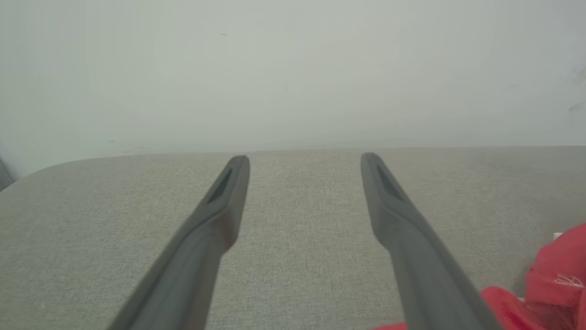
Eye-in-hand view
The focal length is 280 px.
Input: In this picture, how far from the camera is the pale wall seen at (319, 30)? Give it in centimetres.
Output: 53.5 cm.
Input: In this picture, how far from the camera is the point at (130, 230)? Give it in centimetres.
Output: 32.2 cm.
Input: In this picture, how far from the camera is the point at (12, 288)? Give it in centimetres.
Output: 26.8 cm.
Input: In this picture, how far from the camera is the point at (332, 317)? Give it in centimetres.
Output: 23.3 cm.
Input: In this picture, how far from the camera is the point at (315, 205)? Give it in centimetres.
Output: 34.5 cm.
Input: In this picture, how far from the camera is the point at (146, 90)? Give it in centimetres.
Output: 59.9 cm.
